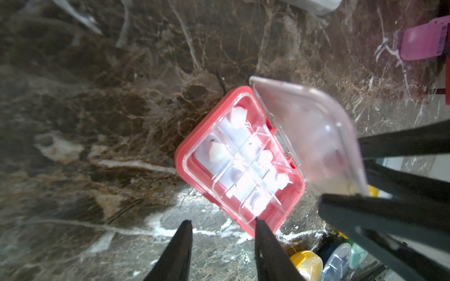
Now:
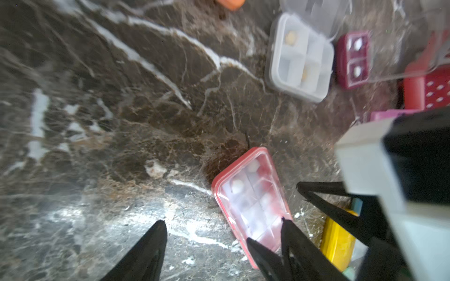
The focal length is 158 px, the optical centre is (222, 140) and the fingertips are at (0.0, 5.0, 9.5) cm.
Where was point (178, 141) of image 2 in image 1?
[92, 96]
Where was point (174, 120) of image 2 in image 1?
[70, 57]
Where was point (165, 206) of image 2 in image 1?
[100, 201]
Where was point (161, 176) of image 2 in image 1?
[76, 157]
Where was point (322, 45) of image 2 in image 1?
out of view
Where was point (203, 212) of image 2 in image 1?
[168, 199]
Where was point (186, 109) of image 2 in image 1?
[90, 34]
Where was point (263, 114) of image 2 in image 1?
[243, 39]
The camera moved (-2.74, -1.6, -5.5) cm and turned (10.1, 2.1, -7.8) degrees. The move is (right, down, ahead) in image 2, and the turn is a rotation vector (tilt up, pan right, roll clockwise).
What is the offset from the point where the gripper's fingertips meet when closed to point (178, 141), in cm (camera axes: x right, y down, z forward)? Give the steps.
Same point in image 1: (92, 96)
Lens distortion: small
Without the rotation = (92, 96) rotated by (-10.1, -2.1, 7.8) degrees = (93, 107)
Shift in x = 93 - 178 = -85 px
Pixels from centre = 93 - 222 = -129 px
Depth = (focal length * move right - pixels from centre * move ahead) / shift = (158 * (-2.74) - (-129) * (-5.5)) / (-85) = (-432.92 - 709.5) / (-85) = -1142.42 / (-85) = 13.4 cm
Right of the camera = (x - centre x) * depth / focal length = (178 - 222) * 13.4 / 158 = -3.7 cm
Down from the camera = (y - centre y) * depth / focal length = (141 - 140) * 13.4 / 158 = 0.1 cm
Offset = (right, down, depth) - fingertips = (-3.7, 0.1, 13.4) - (0.0, 5.0, 9.5) = (-3.7, -4.9, 3.9) cm
Between the fingers? no
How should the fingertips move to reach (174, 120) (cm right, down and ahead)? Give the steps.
Same point in image 1: (70, 57)
Lens distortion: small
Without the rotation = (70, 57) rotated by (-10.1, -2.1, 7.8) degrees = (82, 69)
Shift in x = 82 - 174 = -92 px
Pixels from centre = 82 - 222 = -140 px
Depth = (focal length * move right - pixels from centre * move ahead) / shift = (158 * (-2.74) - (-140) * (-5.5)) / (-92) = (-432.92 - 770) / (-92) = -1202.92 / (-92) = 13.1 cm
Right of the camera = (x - centre x) * depth / focal length = (174 - 222) * 13.1 / 158 = -4.0 cm
Down from the camera = (y - centre y) * depth / focal length = (120 - 140) * 13.1 / 158 = -1.7 cm
Offset = (right, down, depth) - fingertips = (-4.0, -1.7, 13.1) - (0.0, 5.0, 9.5) = (-4.0, -6.7, 3.6) cm
Between the fingers? no
